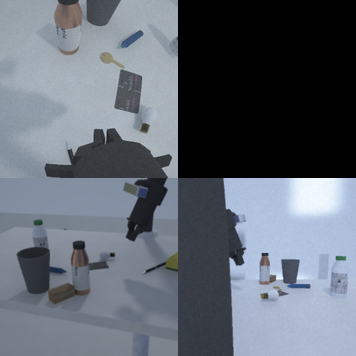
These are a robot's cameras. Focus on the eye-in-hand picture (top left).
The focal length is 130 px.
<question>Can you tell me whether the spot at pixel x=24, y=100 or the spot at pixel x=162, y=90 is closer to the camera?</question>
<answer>spot at pixel x=24, y=100</answer>
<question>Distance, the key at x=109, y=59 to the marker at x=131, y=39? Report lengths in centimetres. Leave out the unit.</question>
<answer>7.9</answer>
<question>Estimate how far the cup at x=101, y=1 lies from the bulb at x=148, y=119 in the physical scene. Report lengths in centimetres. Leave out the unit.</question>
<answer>24.4</answer>
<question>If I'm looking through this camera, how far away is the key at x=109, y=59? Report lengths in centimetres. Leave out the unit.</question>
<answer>26.1</answer>
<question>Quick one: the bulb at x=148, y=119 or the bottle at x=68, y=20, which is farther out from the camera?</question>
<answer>bulb</answer>
